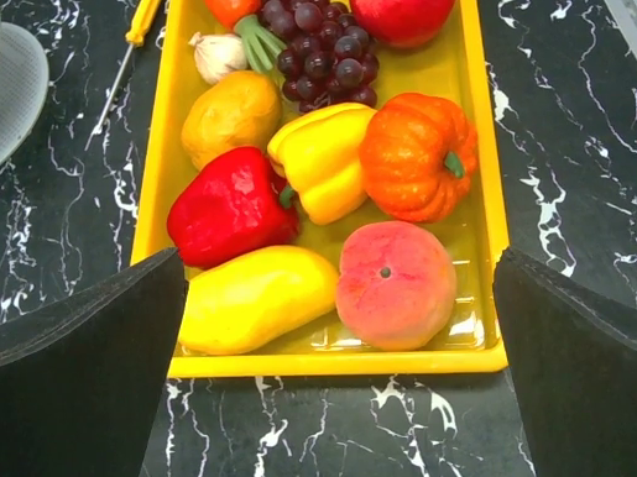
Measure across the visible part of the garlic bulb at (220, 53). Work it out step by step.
Real size ≈ 4.0 cm
Opposite edges: (196, 61), (242, 47)
Apparent size = √((242 - 196)² + (61 - 47)²) = 48 px
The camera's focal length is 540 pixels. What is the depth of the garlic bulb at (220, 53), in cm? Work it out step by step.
Depth = focal length × real size / apparent size = 540 × 4.0 / 48 = 45.0 cm
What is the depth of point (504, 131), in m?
0.415
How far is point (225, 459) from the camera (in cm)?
36.1
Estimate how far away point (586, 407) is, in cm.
9.2
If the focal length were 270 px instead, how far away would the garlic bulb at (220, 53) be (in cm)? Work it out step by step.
Depth = focal length × real size / apparent size = 270 × 4.0 / 48 = 22.5 cm
